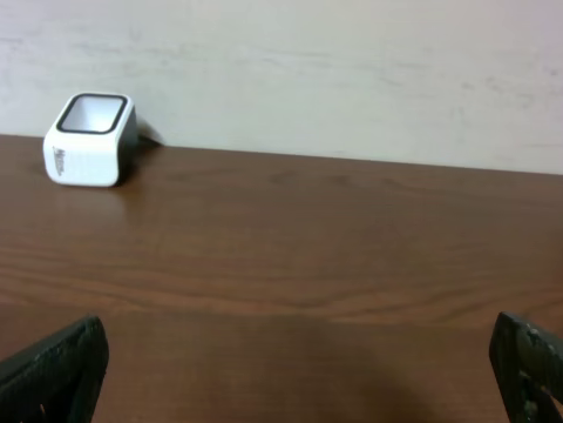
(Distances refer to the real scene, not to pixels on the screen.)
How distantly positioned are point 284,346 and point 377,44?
438 mm

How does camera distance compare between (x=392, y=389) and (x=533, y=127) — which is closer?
(x=392, y=389)

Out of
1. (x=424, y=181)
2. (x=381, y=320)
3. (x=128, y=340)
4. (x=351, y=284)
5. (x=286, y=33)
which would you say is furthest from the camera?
(x=424, y=181)

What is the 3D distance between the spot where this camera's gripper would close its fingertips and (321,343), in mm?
220

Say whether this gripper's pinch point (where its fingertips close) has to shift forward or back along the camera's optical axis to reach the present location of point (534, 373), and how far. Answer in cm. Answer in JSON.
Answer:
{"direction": "back", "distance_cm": 1.7}

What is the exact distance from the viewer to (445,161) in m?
0.62

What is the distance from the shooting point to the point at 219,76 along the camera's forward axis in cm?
56.4

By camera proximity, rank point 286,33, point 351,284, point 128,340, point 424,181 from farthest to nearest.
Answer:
point 424,181 → point 286,33 → point 351,284 → point 128,340

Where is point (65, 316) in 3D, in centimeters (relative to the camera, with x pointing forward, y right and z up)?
(31.0, -17.4, -8.5)

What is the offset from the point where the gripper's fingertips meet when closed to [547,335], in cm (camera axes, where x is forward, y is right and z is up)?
(-1.8, 5.3, 0.9)

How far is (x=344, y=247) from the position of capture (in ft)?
1.36

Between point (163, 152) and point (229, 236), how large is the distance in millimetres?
250

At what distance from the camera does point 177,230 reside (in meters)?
0.42

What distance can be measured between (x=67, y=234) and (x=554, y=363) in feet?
1.41

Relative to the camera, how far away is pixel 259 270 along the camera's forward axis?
14.67 inches

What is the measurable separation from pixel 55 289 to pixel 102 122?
0.25 meters

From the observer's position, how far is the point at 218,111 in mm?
590

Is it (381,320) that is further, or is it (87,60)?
(87,60)

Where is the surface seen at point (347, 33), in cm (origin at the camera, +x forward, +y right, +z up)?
(53.0, 9.4, 25.0)

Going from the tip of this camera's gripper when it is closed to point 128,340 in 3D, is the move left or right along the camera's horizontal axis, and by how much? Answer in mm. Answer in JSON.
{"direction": "left", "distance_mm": 119}

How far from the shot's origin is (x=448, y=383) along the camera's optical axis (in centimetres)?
27.7

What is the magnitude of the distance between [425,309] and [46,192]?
1.490 feet

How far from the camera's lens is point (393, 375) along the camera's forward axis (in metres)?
0.28

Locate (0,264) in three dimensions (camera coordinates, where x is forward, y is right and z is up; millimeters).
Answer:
(357, -260, -49)

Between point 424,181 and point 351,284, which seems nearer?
point 351,284

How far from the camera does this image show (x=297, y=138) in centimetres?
60.9
